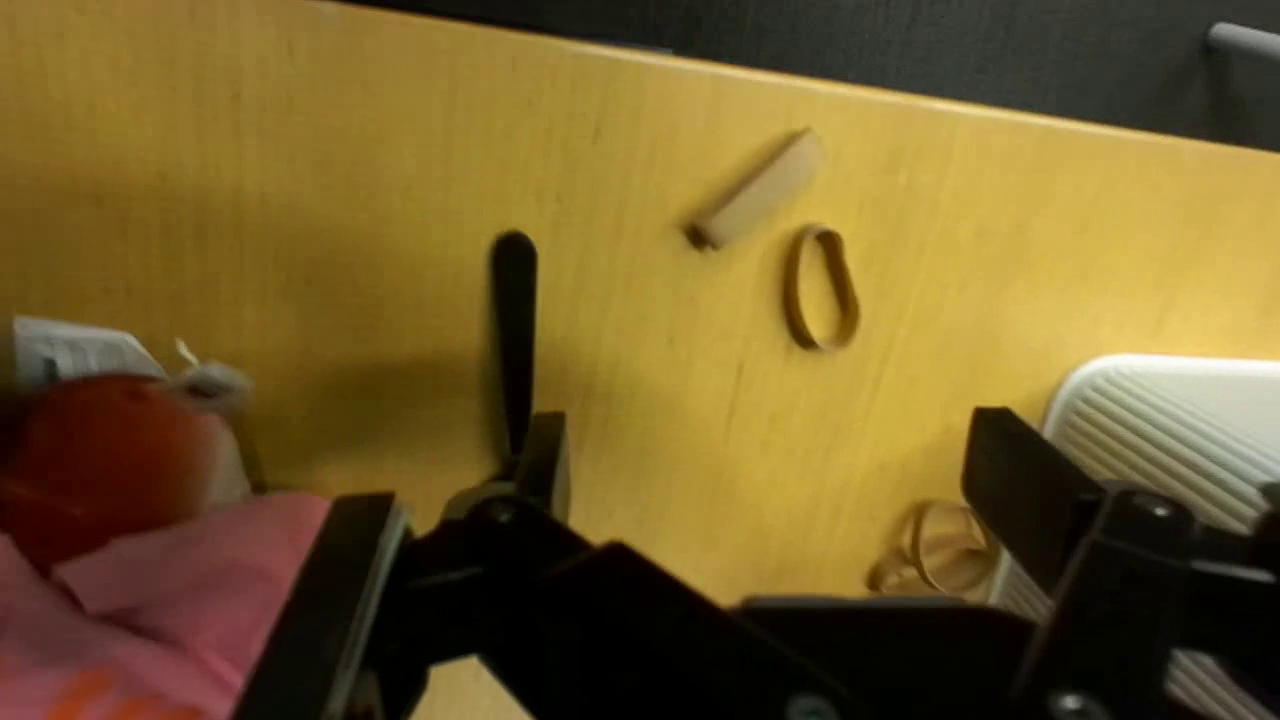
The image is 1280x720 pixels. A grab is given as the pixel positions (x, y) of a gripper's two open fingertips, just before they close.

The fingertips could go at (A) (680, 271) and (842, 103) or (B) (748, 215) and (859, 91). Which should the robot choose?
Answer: A

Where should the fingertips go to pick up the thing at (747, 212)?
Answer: [[732, 154], [789, 230]]

